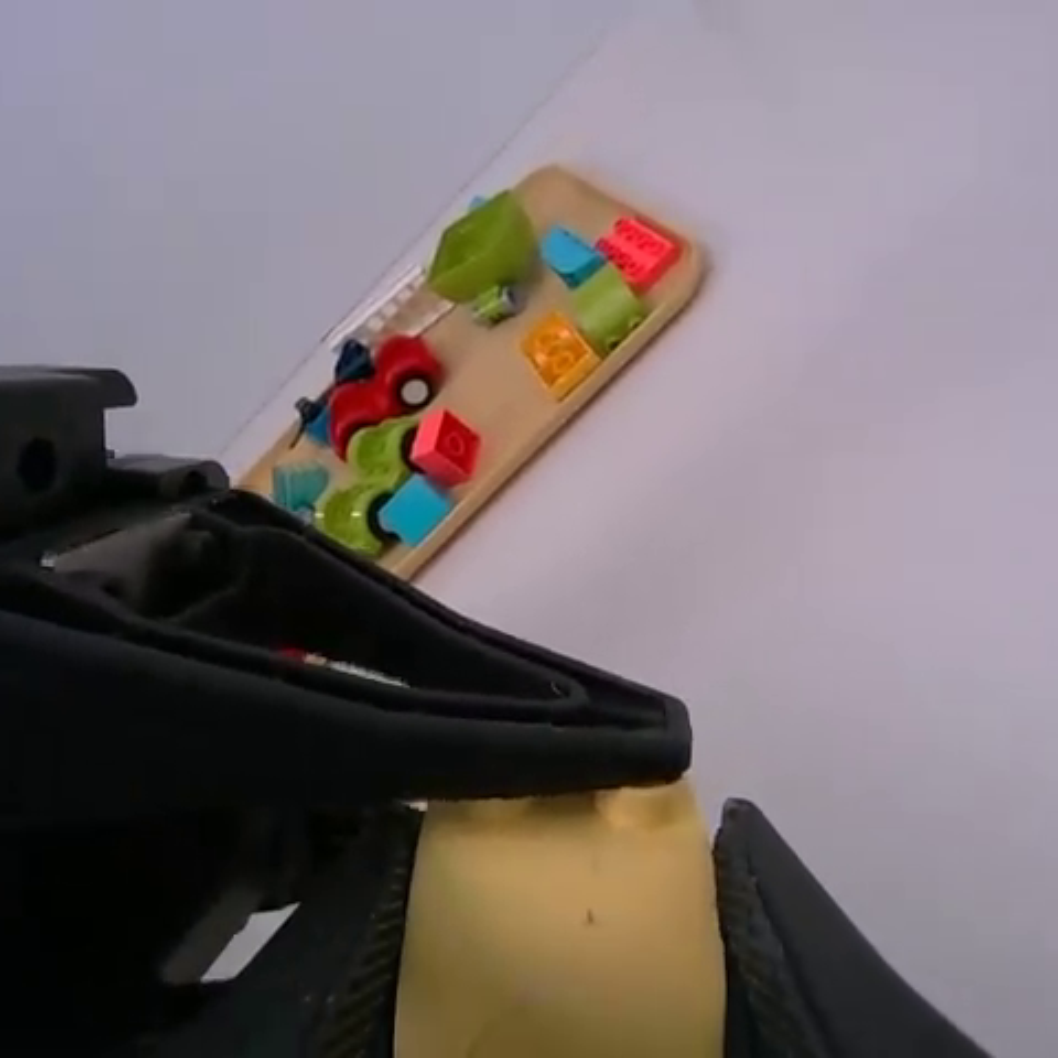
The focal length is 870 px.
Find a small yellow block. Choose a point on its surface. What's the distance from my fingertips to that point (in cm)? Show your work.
Where the fingertips would meet: at (560, 856), depth ~ 9.5 cm
Small yellow block: at (558, 353), depth ~ 47.5 cm
Forward = object depth - fingertip depth = 47.5 - 9.5 = 38.0 cm
Right of the fingertips ~ 0.2 cm
Down from the fingertips ~ -13.7 cm
Total distance = sqrt(forward**2 + right**2 + down**2) = sqrt(38.0**2 + 0.2**2 + (-13.7)**2) = 40.4 cm
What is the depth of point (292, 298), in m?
0.76
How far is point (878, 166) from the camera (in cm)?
42.2
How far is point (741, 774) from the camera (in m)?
0.30
